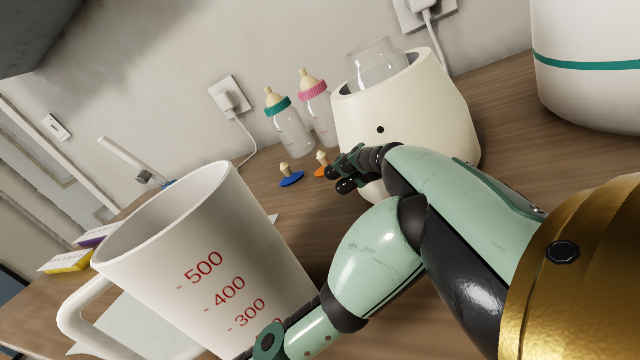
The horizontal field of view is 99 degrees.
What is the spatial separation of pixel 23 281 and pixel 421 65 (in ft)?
7.077

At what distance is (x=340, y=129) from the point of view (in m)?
0.251

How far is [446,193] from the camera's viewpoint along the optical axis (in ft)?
0.234

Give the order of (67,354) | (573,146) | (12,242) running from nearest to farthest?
(573,146) → (67,354) → (12,242)

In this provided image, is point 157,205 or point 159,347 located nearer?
point 157,205

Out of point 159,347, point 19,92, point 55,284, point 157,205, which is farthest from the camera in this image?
point 19,92

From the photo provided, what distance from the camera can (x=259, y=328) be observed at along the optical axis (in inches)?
6.36

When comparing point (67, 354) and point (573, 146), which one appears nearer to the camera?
point (573, 146)

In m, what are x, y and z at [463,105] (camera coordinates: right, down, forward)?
(0.120, -0.063, 0.229)

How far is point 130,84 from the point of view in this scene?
71.8cm

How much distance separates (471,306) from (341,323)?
1.75 inches

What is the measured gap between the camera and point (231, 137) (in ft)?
2.363

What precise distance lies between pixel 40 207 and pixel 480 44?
7.166 feet

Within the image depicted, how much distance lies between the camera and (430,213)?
0.071m

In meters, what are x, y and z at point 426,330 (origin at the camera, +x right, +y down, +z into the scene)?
(0.064, 0.090, 0.163)

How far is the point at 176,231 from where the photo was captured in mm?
127

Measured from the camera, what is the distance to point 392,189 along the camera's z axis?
0.097 m

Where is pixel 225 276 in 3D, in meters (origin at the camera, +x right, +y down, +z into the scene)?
(-0.050, 0.051, 0.144)

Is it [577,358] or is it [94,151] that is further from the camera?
[94,151]

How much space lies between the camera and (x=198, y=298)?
140 mm

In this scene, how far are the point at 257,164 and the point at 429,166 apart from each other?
1.799 ft

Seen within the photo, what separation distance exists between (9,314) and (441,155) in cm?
90.9
